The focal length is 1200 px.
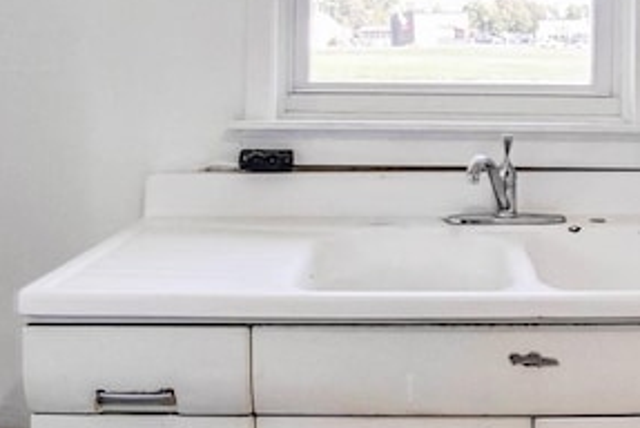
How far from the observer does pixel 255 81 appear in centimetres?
251

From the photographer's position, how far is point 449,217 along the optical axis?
2444 millimetres

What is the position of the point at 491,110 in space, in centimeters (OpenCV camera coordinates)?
(37, -22, 259)

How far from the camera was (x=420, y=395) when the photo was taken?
172 centimetres

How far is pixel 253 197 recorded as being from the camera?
8.20 feet

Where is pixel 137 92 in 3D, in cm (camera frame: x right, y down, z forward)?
(-38, -25, 255)

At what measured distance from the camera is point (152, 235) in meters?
2.31

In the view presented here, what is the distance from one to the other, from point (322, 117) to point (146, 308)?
0.97m

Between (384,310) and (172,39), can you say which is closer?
(384,310)

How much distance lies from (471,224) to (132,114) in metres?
0.74

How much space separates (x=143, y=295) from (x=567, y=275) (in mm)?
944

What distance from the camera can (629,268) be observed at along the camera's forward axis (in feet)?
7.60

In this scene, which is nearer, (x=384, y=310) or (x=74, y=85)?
(x=384, y=310)

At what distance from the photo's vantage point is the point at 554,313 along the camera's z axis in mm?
1688

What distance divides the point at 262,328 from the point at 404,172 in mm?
846

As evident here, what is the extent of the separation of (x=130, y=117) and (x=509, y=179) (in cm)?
80

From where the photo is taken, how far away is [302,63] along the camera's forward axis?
8.65ft

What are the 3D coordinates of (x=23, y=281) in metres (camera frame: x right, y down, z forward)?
(-0.62, 0.15, 2.58)

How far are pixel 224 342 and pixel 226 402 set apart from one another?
9 cm

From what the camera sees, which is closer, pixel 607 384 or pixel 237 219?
pixel 607 384

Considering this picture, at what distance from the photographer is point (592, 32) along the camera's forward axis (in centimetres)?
261
